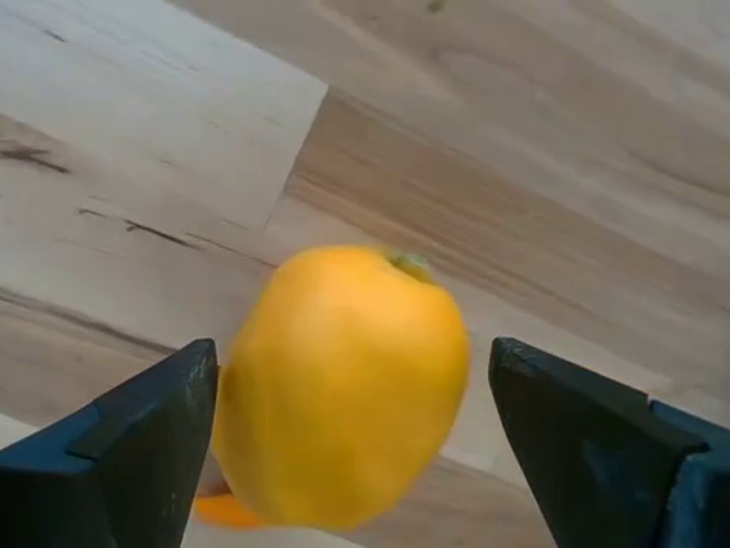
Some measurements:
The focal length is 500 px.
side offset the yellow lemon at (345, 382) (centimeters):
0.5 left
